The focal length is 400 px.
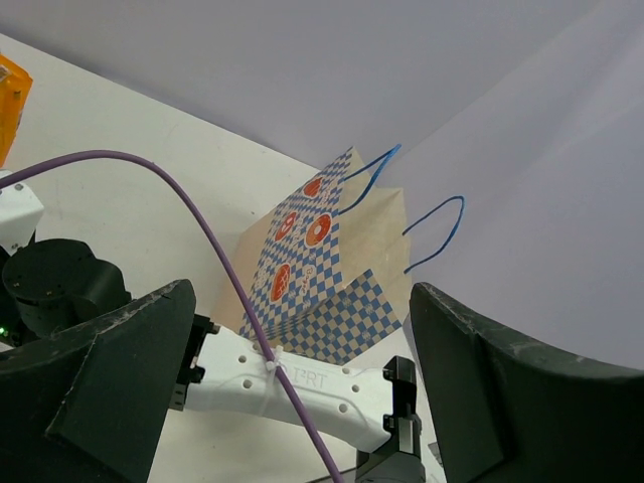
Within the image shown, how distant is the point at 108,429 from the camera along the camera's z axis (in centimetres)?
9.0

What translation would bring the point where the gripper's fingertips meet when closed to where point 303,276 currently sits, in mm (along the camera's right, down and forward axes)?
(-7, 19, 306)

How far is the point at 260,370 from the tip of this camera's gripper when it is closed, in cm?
21.6

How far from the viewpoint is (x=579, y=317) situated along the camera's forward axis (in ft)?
2.43

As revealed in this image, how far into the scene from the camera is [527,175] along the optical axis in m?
0.86

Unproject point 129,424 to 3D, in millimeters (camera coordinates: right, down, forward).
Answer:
(-47, 46, 100)

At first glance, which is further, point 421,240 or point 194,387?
point 421,240

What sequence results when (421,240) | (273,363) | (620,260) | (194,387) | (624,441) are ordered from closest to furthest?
1. (624,441)
2. (194,387)
3. (273,363)
4. (620,260)
5. (421,240)

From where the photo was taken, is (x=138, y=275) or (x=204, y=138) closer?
(x=138, y=275)

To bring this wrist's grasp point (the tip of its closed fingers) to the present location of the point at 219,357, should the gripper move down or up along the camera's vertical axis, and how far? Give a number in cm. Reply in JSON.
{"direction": "down", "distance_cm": 7.9}

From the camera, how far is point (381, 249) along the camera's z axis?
59.0 cm

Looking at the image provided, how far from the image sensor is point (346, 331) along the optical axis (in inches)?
19.13

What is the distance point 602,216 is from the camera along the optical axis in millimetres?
741

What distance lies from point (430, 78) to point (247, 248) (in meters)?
0.58

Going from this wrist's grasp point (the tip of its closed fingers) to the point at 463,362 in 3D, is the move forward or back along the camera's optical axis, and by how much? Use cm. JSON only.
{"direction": "back", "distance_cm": 5.3}

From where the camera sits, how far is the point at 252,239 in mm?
678

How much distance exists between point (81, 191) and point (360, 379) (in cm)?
47.3

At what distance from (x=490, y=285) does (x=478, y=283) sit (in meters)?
0.03

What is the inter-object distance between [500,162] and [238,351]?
79.9cm

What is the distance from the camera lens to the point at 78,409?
7.9 centimetres

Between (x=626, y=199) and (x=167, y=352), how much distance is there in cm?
86.4

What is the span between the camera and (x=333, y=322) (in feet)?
1.62

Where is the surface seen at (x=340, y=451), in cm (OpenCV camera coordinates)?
(4.3, 33.5, 63.9)

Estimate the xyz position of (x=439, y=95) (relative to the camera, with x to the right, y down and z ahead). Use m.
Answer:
(0.299, -0.359, 0.940)

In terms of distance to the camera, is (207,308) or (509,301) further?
(509,301)

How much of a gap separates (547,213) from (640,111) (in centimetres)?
23.5

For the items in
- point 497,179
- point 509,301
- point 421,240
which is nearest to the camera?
point 509,301
